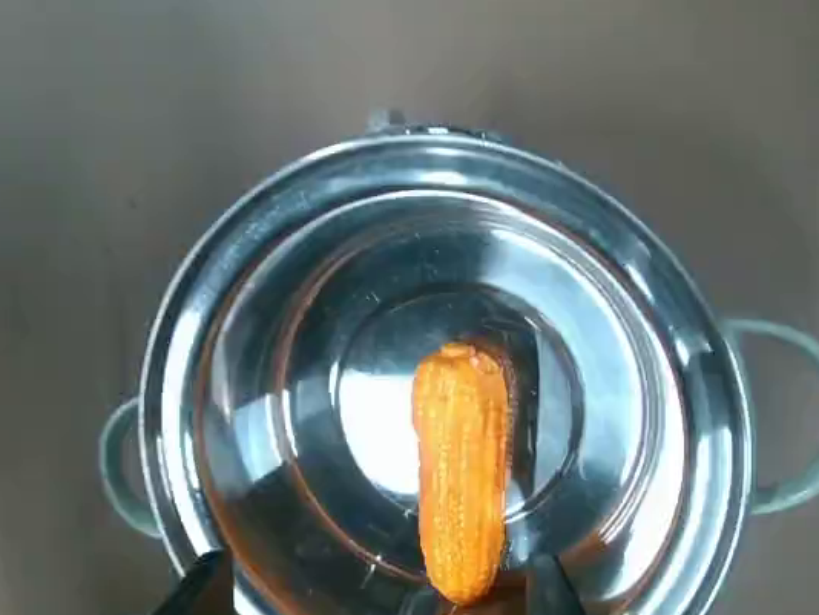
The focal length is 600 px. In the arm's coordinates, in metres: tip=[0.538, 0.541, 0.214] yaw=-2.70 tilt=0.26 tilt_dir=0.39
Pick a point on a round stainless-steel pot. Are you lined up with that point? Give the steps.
Round stainless-steel pot: at (169, 390)
Spot straight below the gripper: (466, 451)
Error right in the picture ≈ -0.120 m
Error up in the picture ≈ 0.031 m
Picture right, in the arm's axes = (cos(yaw), sin(yaw)) = (cos(-2.70), sin(-2.70)) = (-0.904, -0.427)
Picture up, in the arm's axes = (-sin(yaw), cos(yaw)) = (0.427, -0.904)
Move = error right × picture right + error up × picture up = -0.120 × (-0.904, -0.427) + 0.031 × (0.427, -0.904) = (0.122, 0.023) m
Target = tip + move = (0.538, 0.541) + (0.122, 0.023) = (0.660, 0.564) m
Distance to move = √(0.122² + 0.023²) = 0.124 m
Lined up (within 0.02 m)? 0.124 ≥ 0.02, so no
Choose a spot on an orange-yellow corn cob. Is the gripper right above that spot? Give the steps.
Orange-yellow corn cob: at (463, 471)
Spot straight below the gripper: (466, 451)
Error right in the picture ≈ -0.002 m
Error up in the picture ≈ -0.010 m
Picture right, in the arm's axes = (cos(yaw), sin(yaw)) = (cos(-2.70), sin(-2.70)) = (-0.904, -0.427)
Picture up, in the arm's axes = (-sin(yaw), cos(yaw)) = (0.427, -0.904)
Move = error right × picture right + error up × picture up = -0.002 × (-0.904, -0.427) + (-0.010) × (0.427, -0.904) = (-0.002, 0.010) m
Target = tip + move = (0.538, 0.541) + (-0.002, 0.010) = (0.536, 0.551) m
Distance to move = √((-0.002)² + 0.010²) = 0.010 m
Lined up (within 0.02 m)? 0.010 < 0.02, so yes
